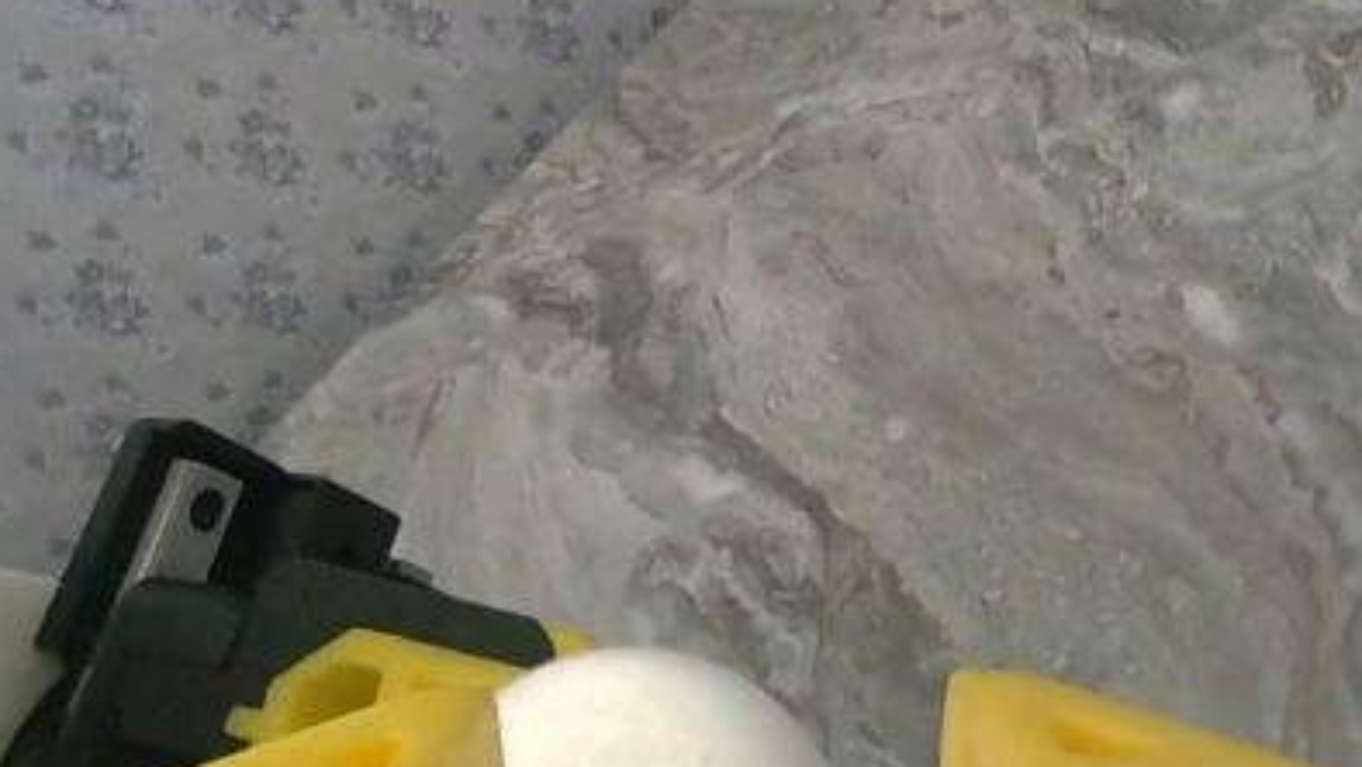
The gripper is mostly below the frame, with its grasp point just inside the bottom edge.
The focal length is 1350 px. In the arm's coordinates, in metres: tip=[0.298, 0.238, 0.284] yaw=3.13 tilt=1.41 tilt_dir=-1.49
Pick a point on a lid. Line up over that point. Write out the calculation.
Lid: at (641, 734)
Where the gripper would land: below the picture
Gap right in the picture ≈ -0.018 m
Gap up in the picture ≈ 0.017 m
Picture right, in the arm's axes = (cos(yaw), sin(yaw)) = (cos(3.13), sin(3.13)) = (-1.000, 0.012)
Picture up, in the arm's axes = (-sin(yaw), cos(yaw)) = (-0.012, -1.000)
Move = gap right × picture right + gap up × picture up = -0.018 × (-1.000, 0.012) + 0.017 × (-0.012, -1.000) = (0.018, -0.017) m
Goal = tip + move = (0.298, 0.238) + (0.018, -0.017) = (0.316, 0.221) m
Distance to move = √(0.018² + (-0.017)²) = 0.025 m
Lined up before moving (within 0.02 m)? 0.025 ≥ 0.02, so no
